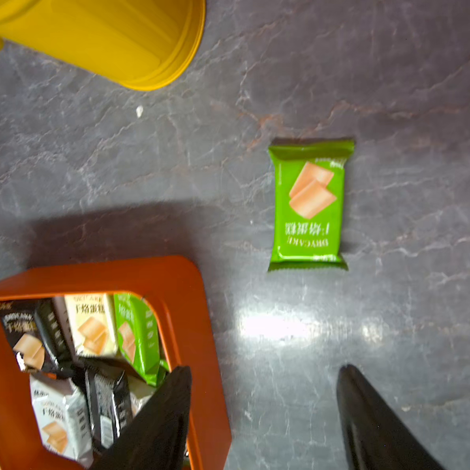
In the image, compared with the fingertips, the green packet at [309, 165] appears higher.
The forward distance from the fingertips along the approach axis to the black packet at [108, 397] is 7.4 cm.
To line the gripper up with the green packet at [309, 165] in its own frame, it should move 2.9 cm right and 4.8 cm up.
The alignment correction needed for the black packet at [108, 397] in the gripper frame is 12.5 cm left and 12.2 cm down.
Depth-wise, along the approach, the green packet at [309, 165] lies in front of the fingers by 10.3 cm.
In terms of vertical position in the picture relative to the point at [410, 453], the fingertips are further up.
